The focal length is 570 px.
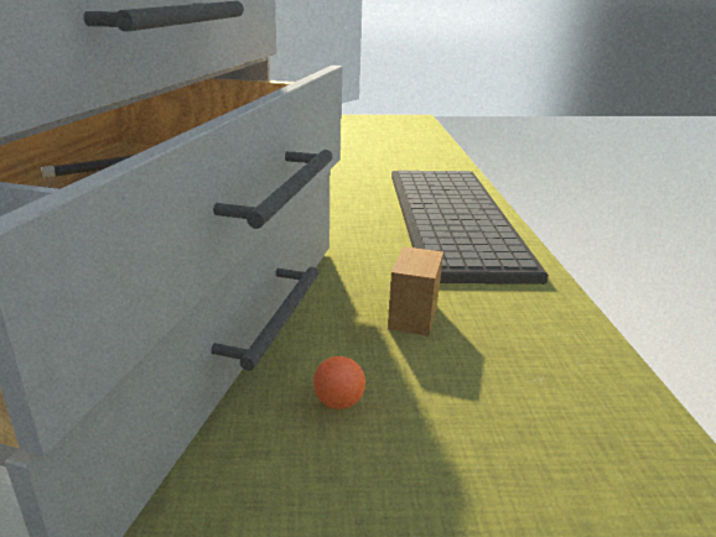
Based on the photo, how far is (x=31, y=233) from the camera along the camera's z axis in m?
0.20

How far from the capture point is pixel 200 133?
32.0 cm

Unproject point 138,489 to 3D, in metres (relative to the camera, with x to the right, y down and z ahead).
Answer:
(-0.128, 0.128, 0.322)

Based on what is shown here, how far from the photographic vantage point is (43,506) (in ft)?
0.81

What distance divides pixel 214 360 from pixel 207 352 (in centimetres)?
1.6

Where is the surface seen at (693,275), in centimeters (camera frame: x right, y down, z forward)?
(129.5, 2.7, 234.0)

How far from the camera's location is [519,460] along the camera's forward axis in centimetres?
39.2

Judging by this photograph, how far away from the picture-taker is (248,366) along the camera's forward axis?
383 mm

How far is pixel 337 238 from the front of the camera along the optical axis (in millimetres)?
714

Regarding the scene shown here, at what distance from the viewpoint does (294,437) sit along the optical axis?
0.40m

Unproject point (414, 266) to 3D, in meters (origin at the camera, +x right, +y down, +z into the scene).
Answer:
(0.048, -0.002, 0.515)

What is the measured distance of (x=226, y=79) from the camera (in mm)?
603

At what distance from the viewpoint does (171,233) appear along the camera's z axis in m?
0.30
